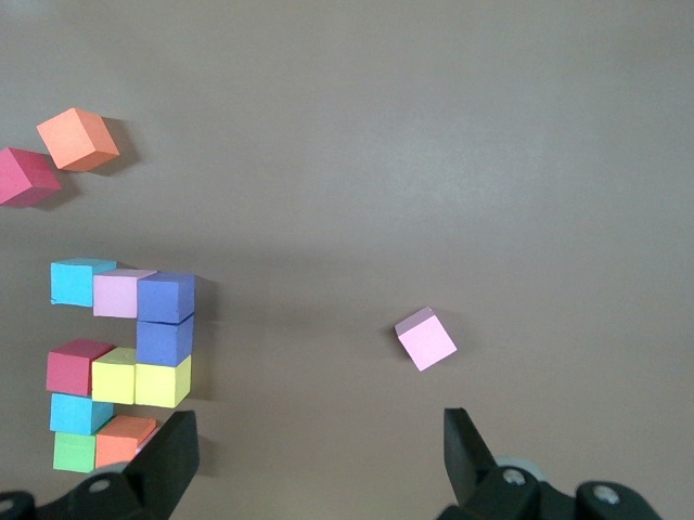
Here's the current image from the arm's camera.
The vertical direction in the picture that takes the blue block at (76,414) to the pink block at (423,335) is up.
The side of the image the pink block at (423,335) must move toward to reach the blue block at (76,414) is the left.
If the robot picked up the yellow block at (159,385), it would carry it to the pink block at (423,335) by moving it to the right in the frame.
